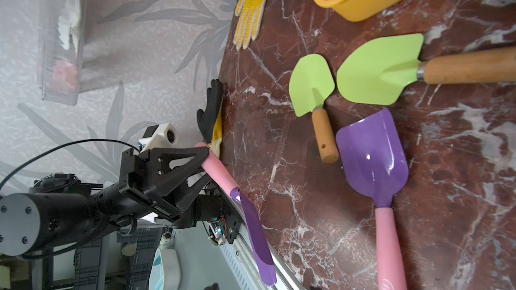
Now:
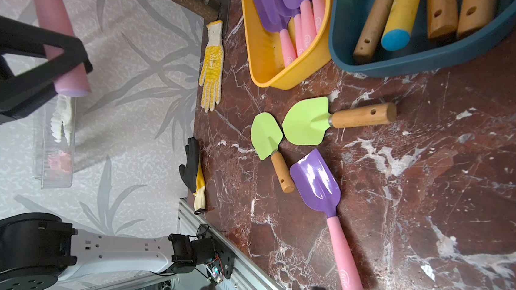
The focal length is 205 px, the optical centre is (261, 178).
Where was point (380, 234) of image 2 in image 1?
[457, 248]
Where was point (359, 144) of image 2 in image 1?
[459, 113]
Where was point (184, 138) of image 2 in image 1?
[207, 79]
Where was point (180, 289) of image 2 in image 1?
[180, 239]
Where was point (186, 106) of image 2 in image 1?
[215, 41]
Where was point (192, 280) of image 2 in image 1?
[193, 233]
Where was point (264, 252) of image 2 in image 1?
[277, 226]
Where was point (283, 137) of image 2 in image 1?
[334, 91]
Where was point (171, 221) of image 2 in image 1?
hidden
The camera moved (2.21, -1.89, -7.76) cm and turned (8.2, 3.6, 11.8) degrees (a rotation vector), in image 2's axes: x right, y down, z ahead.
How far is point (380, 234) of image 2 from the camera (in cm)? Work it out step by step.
In image 1: (457, 248)
Lens distortion: small
Without the rotation = (457, 248) rotated by (-8.2, -3.6, -11.8) degrees = (454, 236)
Shift in x = 454 - 380 = 74 px
Pixels from centre = 454 - 261 = 193 px
Depth = (focal length * move right - pixels from centre * move ahead) / shift = (205 * 2.21 - 193 * (-7.76)) / 74 = (453.05 - (-1497.68)) / 74 = 1950.73 / 74 = 26.4 cm
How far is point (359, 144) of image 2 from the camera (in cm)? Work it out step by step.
In image 1: (459, 113)
Lens distortion: small
Without the rotation = (459, 113) rotated by (-8.2, -3.6, -11.8) degrees = (415, 113)
Shift in x = 415 - 359 = 56 px
Pixels from centre = 415 - 261 = 154 px
Depth = (focal length * move right - pixels from centre * move ahead) / shift = (205 * 2.21 - 154 * (-7.76)) / 56 = (453.05 - (-1195.04)) / 56 = 1648.09 / 56 = 29.4 cm
